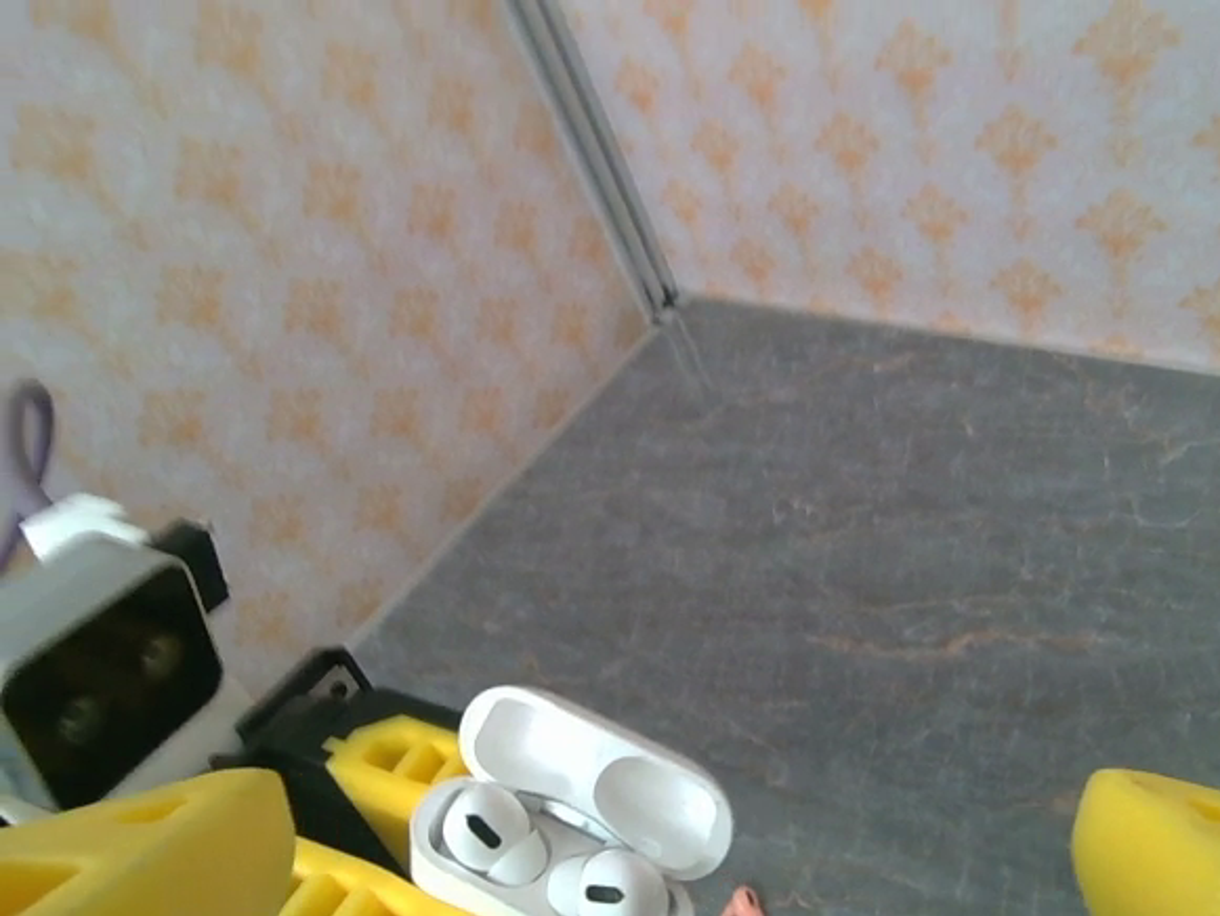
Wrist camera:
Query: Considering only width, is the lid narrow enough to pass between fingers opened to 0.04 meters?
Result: yes
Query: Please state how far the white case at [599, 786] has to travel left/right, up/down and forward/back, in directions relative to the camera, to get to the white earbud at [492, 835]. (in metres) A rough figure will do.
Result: left by 0.02 meters, down by 0.01 meters and back by 0.01 meters
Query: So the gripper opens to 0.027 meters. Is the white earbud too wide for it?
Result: no
